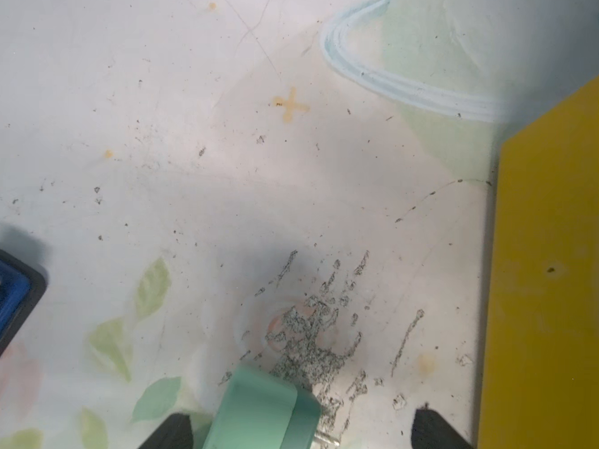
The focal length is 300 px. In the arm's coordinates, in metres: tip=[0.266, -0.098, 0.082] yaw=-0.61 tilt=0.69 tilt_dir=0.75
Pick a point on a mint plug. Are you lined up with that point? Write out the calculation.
Mint plug: pixel (258, 426)
Where the gripper would land, going straight down: (279, 370)
Gap right in the image ~ -0.012 m
Gap up in the image ~ -0.018 m
Image right, in the arm's axes = (cos(yaw), sin(yaw)) = (cos(-0.61), sin(-0.61)) = (0.820, -0.573)
Image up, in the arm's axes = (-sin(yaw), cos(yaw)) = (0.573, 0.820)
Move = gap right * image right + gap up * image up = -0.012 * (0.820, -0.573) + (-0.018) * (0.573, 0.820) = (-0.020, -0.008) m
New position = tip + move = (0.266, -0.098) + (-0.020, -0.008) = (0.246, -0.106) m
Length of the move = sqrt((-0.020)**2 + (-0.008)**2) = 0.022 m
Lined up (within 0.02 m)? 0.022 >= 0.02, so no
